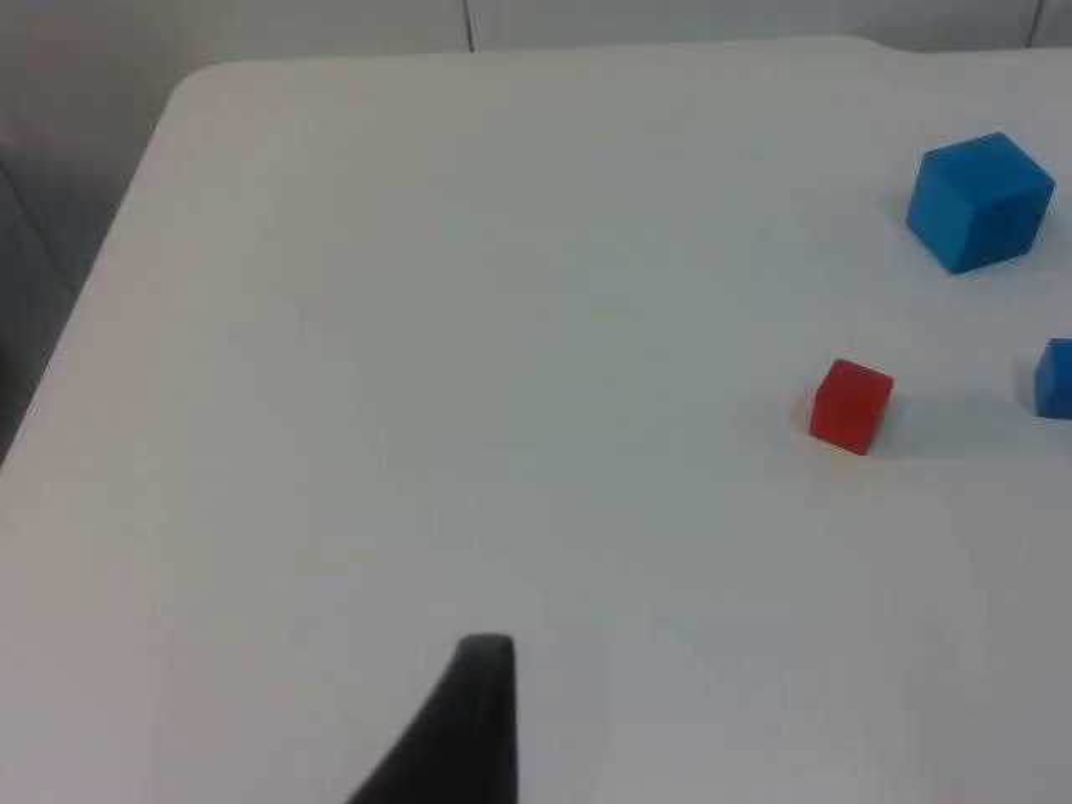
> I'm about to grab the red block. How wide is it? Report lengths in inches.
approx. 1.3 inches
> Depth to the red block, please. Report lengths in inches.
approx. 18.7 inches
